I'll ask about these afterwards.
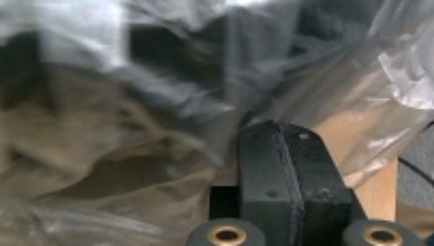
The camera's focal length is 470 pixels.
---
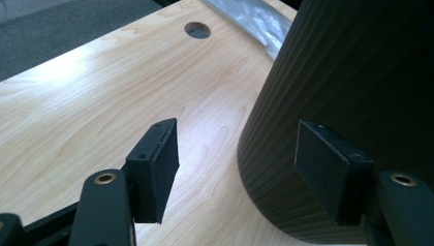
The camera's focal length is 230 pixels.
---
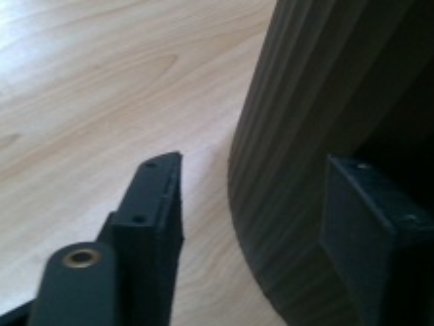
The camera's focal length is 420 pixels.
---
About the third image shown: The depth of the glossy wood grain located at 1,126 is 0.197 m.
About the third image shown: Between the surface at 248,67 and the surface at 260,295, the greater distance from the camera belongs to the surface at 248,67.
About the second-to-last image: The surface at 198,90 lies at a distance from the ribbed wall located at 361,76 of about 0.252 m.
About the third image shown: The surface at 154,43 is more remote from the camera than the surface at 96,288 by 0.183 m.
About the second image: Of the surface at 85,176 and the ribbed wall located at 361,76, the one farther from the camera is the surface at 85,176.
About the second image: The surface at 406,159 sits 0.095 m from the camera.
